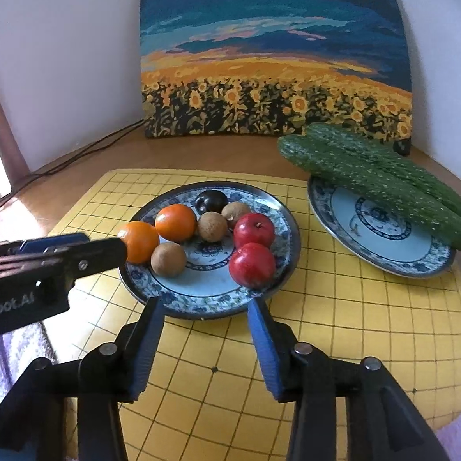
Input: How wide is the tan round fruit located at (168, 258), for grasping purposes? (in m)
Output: 0.026 meters
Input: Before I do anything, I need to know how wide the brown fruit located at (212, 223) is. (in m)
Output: 0.023 meters
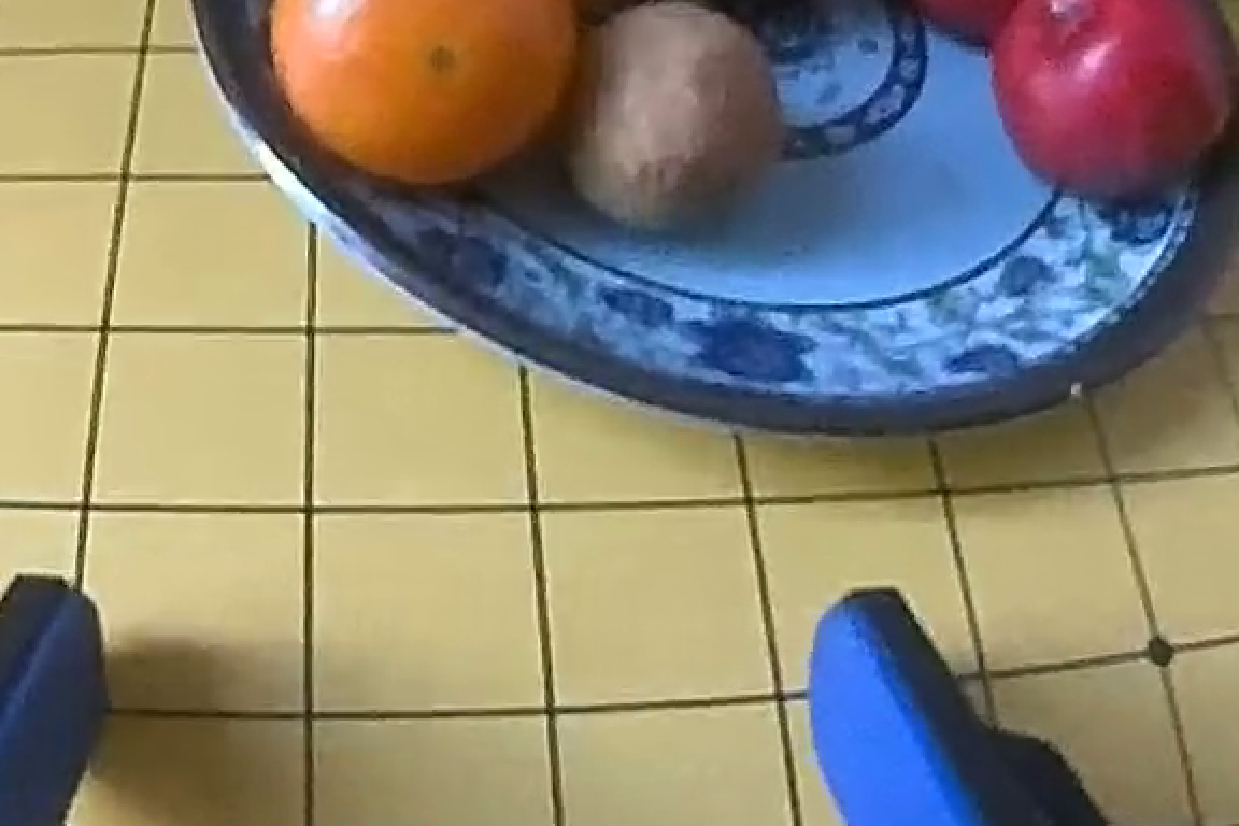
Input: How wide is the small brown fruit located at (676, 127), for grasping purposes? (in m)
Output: 0.024 meters
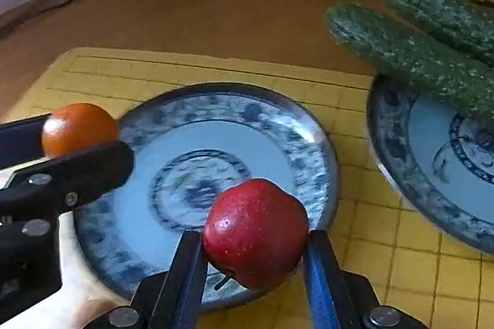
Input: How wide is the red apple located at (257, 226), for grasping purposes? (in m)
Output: 0.029 meters
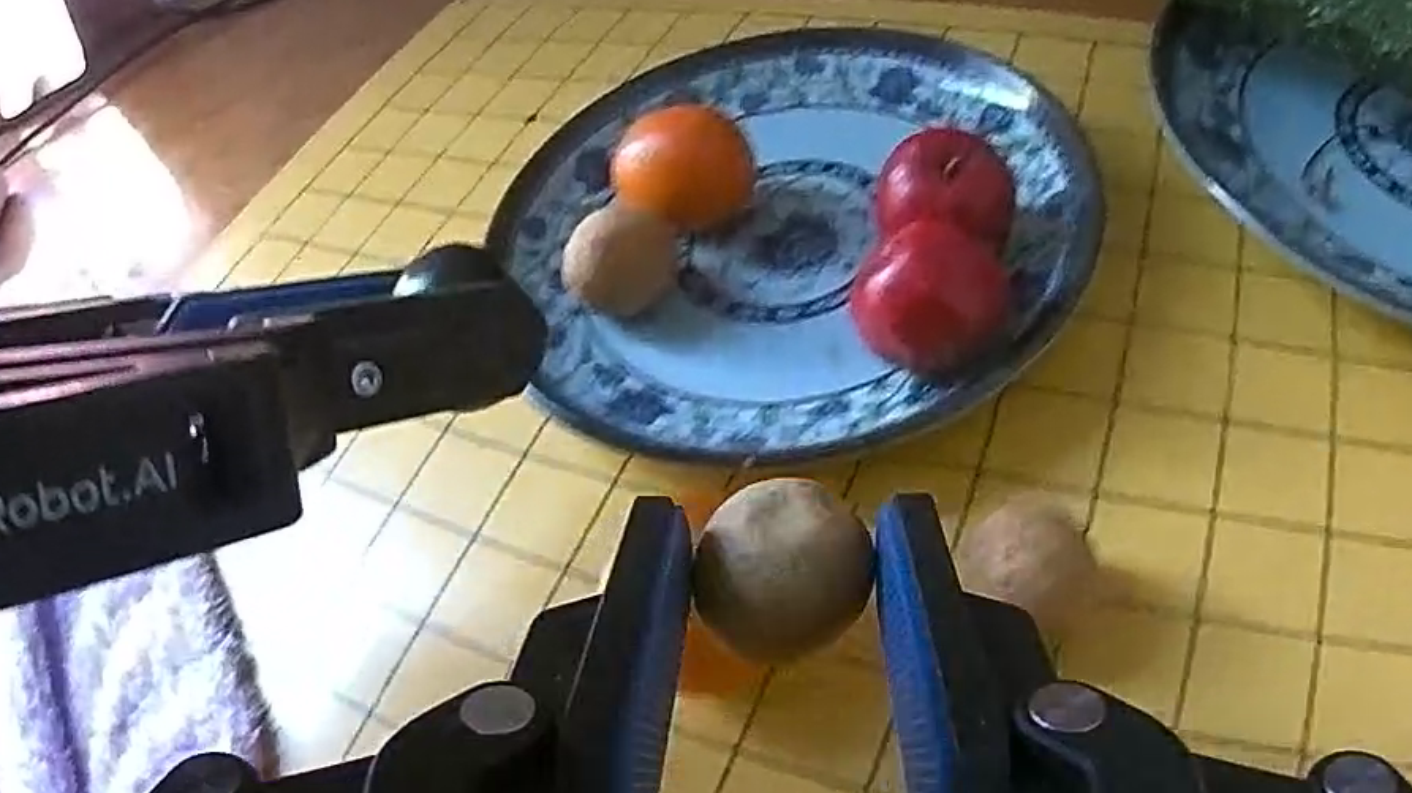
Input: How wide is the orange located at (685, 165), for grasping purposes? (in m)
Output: 0.034 meters
